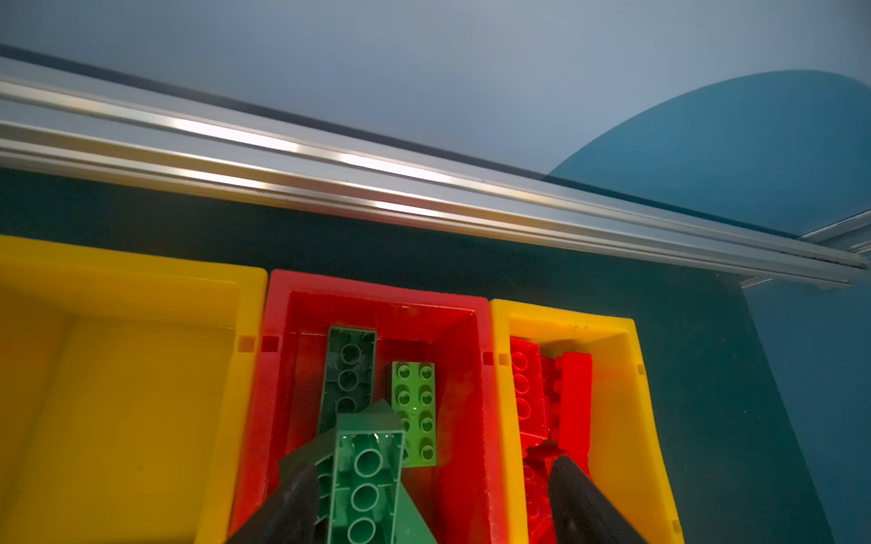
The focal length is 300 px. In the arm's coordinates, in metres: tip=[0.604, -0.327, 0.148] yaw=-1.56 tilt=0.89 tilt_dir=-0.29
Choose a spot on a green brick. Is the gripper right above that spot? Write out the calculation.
Green brick: at (368, 475)
Where the gripper would land: (383, 456)
Error right in the picture ≈ -0.006 m
Error up in the picture ≈ -0.007 m
Picture right, in the arm's axes = (cos(yaw), sin(yaw)) = (cos(-1.56), sin(-1.56)) = (0.011, -1.000)
Picture up, in the arm's axes = (-sin(yaw), cos(yaw)) = (1.000, 0.011)
Move = error right × picture right + error up × picture up = -0.006 × (0.011, -1.000) + (-0.007) × (1.000, 0.011) = (-0.007, 0.006) m
Target = tip + move = (0.604, -0.327) + (-0.007, 0.006) = (0.597, -0.321) m
Distance to move = √((-0.007)² + 0.006²) = 0.009 m
Lined up (within 0.02 m)? 0.009 < 0.02, so yes
